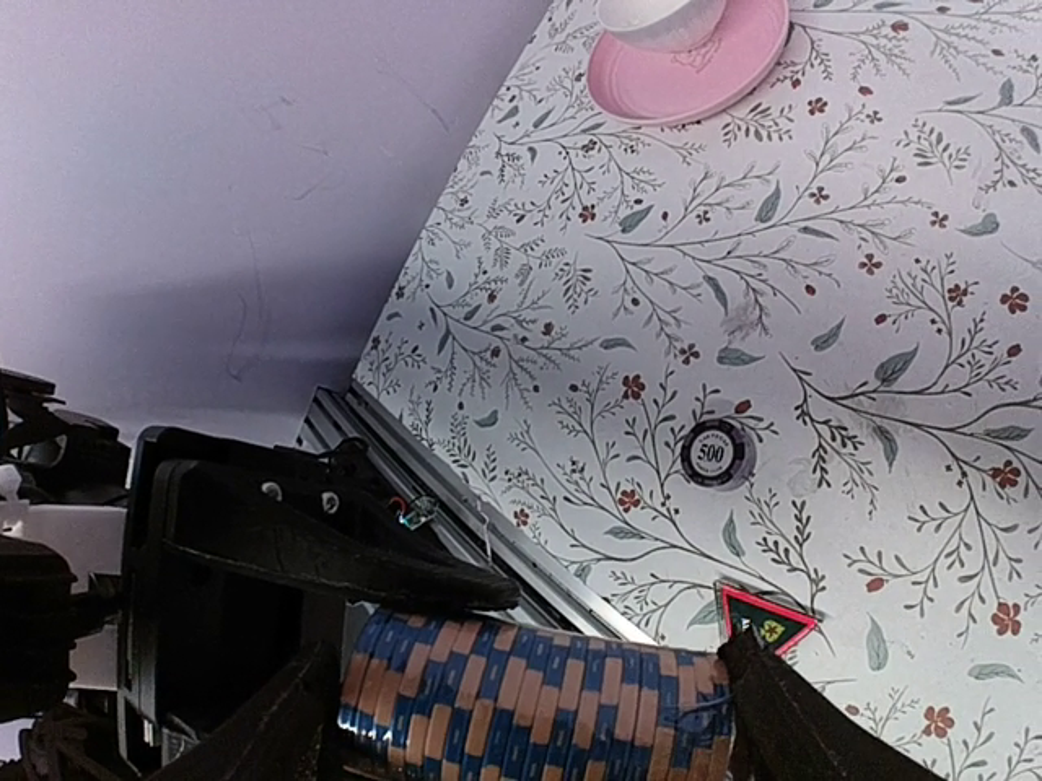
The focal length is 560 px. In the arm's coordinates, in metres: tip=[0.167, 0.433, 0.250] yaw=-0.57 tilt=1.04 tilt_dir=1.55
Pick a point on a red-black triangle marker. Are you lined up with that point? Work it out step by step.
Red-black triangle marker: pixel (779, 625)
Where the gripper would land if it went straight down: (530, 671)
Offset right in the picture: about -0.024 m (measured parallel to the ground, though from here the point appears right of the landing spot)
Offset up in the picture: about -0.011 m (measured parallel to the ground, though from here the point appears above the landing spot)
Picture right, in the arm's axes = (cos(yaw), sin(yaw)) = (cos(-0.57), sin(-0.57)) = (0.842, -0.540)
Picture up, in the arm's axes = (-sin(yaw), cos(yaw)) = (0.540, 0.842)
Move = offset right * picture right + offset up * picture up = -0.024 * (0.842, -0.540) + (-0.011) * (0.540, 0.842) = (-0.026, 0.004) m
New position = tip + move = (0.167, 0.433) + (-0.026, 0.004) = (0.141, 0.437) m
Length of the move = sqrt((-0.026)^2 + 0.004^2) = 0.026 m
Lined up (within 0.02 m)? 0.026 >= 0.02, so no
